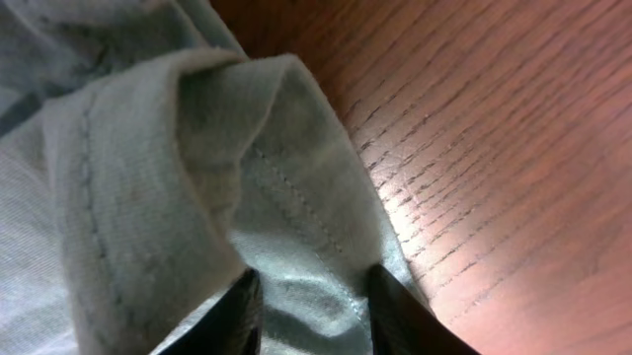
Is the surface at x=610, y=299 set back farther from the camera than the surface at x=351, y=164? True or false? True
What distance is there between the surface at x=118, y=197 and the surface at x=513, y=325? 5.7 in
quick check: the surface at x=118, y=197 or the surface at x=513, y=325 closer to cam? The surface at x=118, y=197
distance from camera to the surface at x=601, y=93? 3.1 in
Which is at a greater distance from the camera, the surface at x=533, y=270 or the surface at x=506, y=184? The surface at x=533, y=270
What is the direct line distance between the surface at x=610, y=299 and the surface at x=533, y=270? 1.7 in
